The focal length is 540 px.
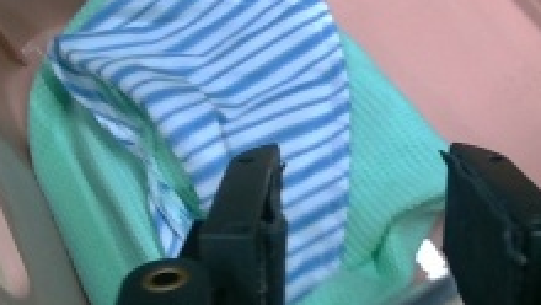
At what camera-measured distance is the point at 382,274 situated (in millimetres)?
184

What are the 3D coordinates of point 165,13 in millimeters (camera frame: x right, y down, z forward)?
(-42, -57, 222)

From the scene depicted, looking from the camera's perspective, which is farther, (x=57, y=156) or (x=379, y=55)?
(x=379, y=55)

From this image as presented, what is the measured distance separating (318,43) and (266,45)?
0.02m

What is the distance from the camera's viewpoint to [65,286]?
182 mm

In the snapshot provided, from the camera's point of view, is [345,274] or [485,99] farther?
[485,99]

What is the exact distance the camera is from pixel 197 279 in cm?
6.9

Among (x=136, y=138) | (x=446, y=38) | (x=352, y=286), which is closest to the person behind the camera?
(x=352, y=286)

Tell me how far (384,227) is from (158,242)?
0.08 metres

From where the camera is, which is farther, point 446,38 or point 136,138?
point 446,38

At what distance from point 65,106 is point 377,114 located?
0.12m

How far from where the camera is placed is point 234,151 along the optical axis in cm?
18.7

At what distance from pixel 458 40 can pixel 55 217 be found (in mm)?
189

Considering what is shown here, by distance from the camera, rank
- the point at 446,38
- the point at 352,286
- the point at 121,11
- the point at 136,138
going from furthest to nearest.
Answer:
the point at 446,38 > the point at 121,11 > the point at 136,138 > the point at 352,286

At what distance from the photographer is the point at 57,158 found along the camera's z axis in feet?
0.70

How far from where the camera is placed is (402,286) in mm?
179

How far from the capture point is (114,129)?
0.20 meters

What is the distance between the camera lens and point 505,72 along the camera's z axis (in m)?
0.24

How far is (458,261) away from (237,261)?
0.04m

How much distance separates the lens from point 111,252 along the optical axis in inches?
7.84

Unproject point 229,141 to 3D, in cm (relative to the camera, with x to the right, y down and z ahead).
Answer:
(-1.4, -0.4, 18.7)

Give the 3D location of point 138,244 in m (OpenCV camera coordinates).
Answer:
(-0.046, 0.033, 0.194)

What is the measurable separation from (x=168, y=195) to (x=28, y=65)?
9.7 cm
